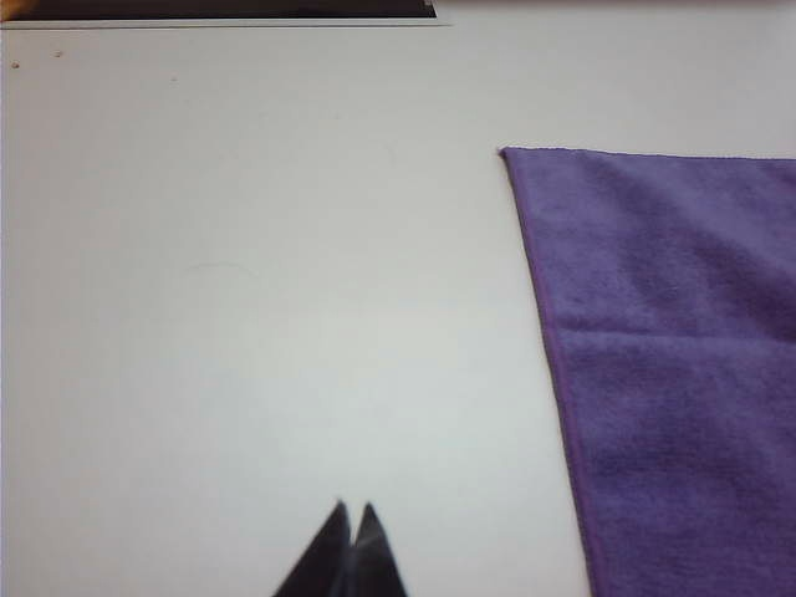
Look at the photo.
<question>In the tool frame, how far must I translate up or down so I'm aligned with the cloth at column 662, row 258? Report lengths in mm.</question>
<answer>Down: 34 millimeters.</answer>
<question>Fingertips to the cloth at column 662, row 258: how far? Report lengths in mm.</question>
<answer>226 millimeters.</answer>
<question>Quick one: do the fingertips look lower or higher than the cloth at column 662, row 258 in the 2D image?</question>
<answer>Lower.</answer>
